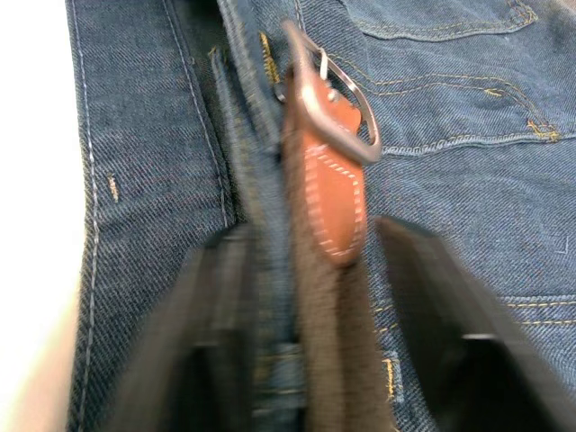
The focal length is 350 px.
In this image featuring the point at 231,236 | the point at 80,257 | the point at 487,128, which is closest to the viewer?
the point at 231,236

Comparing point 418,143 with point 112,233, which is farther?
point 418,143

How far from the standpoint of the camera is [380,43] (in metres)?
0.182

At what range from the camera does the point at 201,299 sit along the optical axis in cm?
6.3

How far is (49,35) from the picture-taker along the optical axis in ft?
0.457

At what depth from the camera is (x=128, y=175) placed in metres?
0.107

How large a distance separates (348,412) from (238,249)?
0.141 feet

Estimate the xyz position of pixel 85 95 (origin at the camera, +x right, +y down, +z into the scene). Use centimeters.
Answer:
(-7.2, -4.2, 12.6)

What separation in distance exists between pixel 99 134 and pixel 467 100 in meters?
0.164

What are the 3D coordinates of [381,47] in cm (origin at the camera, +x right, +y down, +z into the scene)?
(4.8, -8.5, 18.0)

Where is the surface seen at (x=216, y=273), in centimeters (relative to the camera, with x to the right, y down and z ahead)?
(-1.4, 1.2, 6.9)

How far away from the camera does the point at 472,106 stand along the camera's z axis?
17.2cm

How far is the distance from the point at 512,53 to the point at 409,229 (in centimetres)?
19.3

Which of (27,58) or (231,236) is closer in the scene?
(231,236)

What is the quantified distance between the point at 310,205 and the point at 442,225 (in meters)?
0.061

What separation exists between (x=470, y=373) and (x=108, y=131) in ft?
0.392

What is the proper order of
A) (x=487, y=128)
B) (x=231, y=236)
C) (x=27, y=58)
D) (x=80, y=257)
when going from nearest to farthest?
(x=231, y=236)
(x=80, y=257)
(x=27, y=58)
(x=487, y=128)

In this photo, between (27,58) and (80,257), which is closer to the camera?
(80,257)

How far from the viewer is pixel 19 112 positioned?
0.396 ft

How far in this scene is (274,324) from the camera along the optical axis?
0.292 feet

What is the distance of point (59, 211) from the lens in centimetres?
10.8

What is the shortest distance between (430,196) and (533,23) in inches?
7.40

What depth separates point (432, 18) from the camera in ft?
0.692
